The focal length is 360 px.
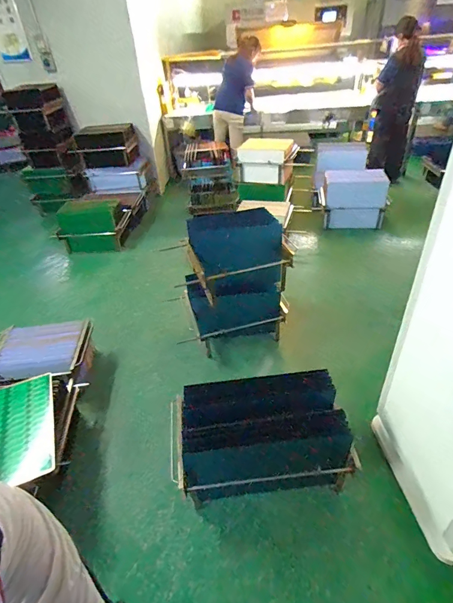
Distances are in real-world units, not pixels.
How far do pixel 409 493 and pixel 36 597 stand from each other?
1477 millimetres

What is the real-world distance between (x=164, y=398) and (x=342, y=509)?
3.063 ft

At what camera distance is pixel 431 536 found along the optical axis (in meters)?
1.312

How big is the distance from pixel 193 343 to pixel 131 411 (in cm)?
47.9

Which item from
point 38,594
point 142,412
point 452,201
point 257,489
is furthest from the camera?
point 142,412

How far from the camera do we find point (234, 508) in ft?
4.480

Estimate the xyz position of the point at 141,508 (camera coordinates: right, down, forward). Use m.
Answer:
(-0.335, 0.821, 1.430)

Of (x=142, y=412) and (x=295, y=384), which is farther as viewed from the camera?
(x=142, y=412)

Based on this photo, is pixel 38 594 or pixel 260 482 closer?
pixel 38 594

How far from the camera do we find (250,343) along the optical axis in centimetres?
205.9

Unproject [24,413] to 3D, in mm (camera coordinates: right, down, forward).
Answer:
(-796, 441, 1413)

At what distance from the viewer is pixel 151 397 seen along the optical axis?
6.074ft

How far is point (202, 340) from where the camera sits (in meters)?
2.012

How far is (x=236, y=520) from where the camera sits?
1338mm

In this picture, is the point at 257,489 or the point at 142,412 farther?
the point at 142,412

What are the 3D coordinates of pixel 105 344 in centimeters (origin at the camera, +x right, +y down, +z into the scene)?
(-74.2, 26.7, 220.1)

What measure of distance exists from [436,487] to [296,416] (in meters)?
0.541

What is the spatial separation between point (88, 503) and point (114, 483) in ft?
0.395

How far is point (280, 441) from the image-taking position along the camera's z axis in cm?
143.0

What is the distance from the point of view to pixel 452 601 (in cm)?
121.6

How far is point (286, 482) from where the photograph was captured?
1377 millimetres

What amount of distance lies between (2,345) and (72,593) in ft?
5.572

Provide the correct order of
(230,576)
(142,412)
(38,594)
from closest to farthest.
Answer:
(38,594), (230,576), (142,412)
